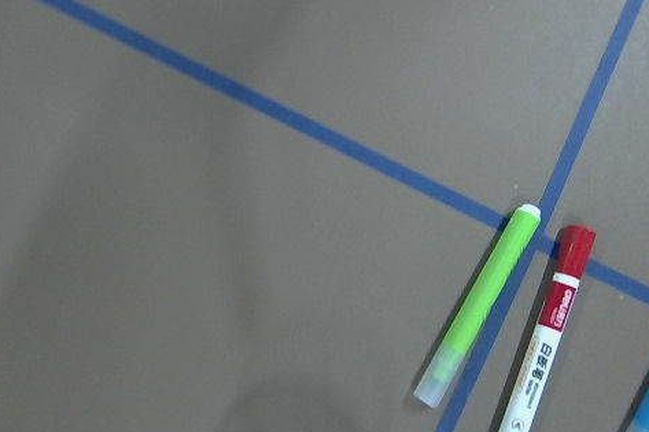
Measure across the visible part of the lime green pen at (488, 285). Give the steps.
Physical size: about 13.5 cm
Edges: (424, 401), (533, 205)
Size in pixels = sqrt((533 - 424)^2 + (401 - 205)^2) = 224 px
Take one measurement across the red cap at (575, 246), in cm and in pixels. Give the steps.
Physical size: about 3.0 cm
Edges: (568, 273), (581, 226)
Size in pixels = sqrt((581 - 568)^2 + (273 - 226)^2) = 49 px
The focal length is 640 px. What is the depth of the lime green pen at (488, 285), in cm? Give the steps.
Distance from the camera = focal length * physical size / size in pixels = 640 * 13.5 / 224 = 38.6 cm
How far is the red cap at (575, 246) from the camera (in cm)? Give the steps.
Distance from the camera = focal length * physical size / size in pixels = 640 * 3.0 / 49 = 39.2 cm
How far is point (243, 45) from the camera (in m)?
0.398
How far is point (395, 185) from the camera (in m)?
0.394
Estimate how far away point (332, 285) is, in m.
0.388
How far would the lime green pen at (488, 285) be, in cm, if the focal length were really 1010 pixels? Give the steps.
Distance from the camera = focal length * physical size / size in pixels = 1010 * 13.5 / 224 = 60.9 cm
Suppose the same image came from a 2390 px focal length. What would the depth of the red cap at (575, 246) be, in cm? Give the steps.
Distance from the camera = focal length * physical size / size in pixels = 2390 * 3.0 / 49 = 146.3 cm
